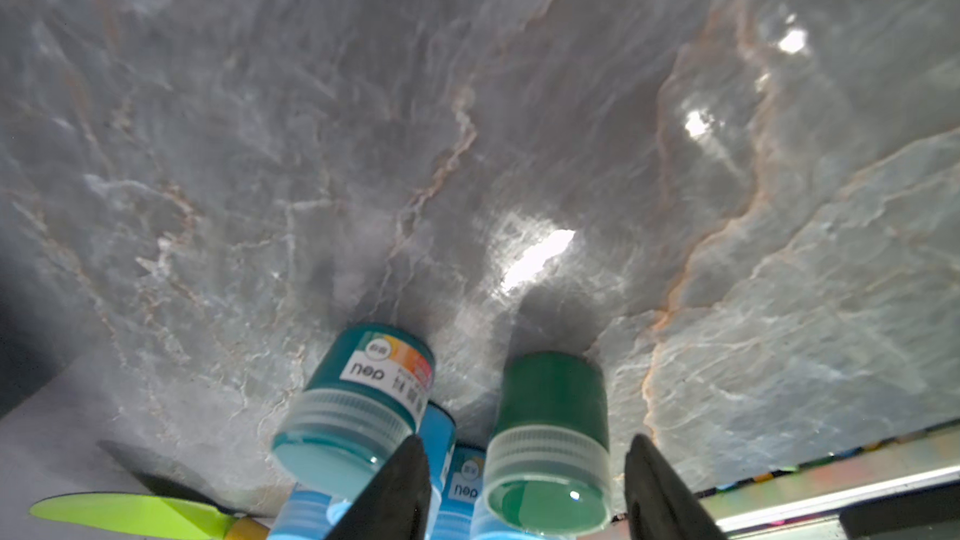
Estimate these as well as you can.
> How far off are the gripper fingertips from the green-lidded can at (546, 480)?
I estimate 1.2 cm.
